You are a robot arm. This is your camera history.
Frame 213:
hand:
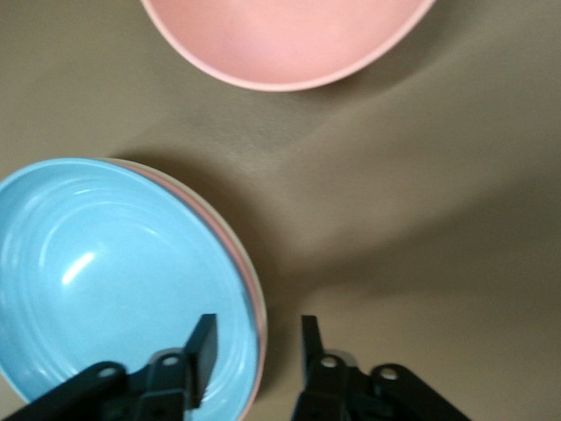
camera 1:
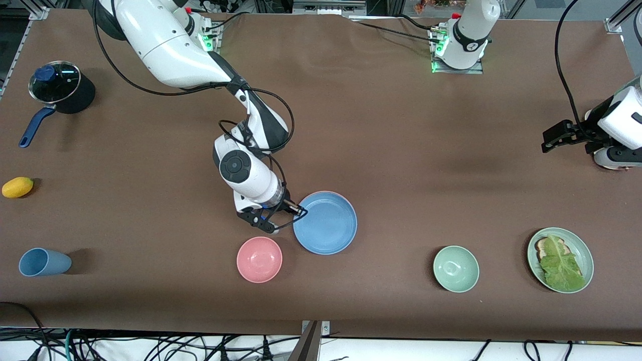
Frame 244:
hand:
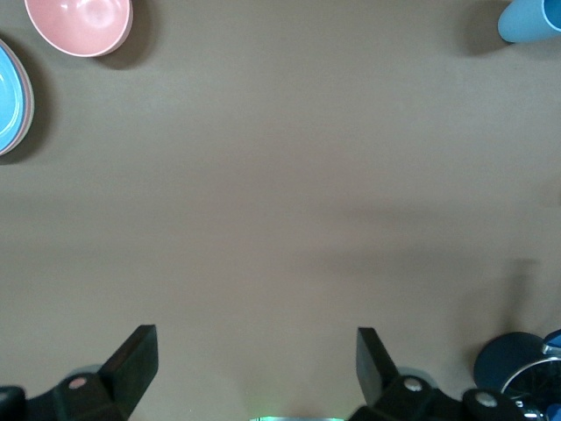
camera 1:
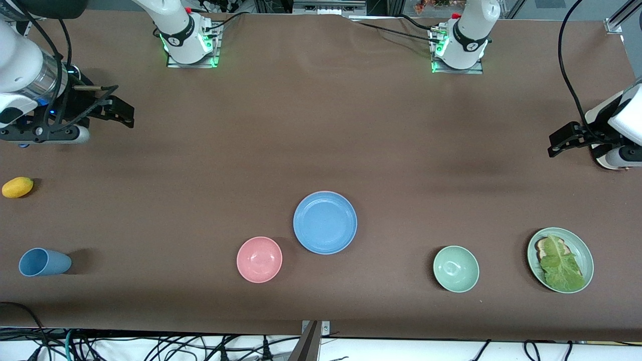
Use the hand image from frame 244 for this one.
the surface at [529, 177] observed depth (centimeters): 56.9
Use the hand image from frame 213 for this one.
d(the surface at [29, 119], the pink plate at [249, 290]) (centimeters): 19.7
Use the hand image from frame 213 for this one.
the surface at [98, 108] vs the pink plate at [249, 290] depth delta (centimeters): 3.5
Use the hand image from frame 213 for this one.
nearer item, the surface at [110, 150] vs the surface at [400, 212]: surface at [400, 212]
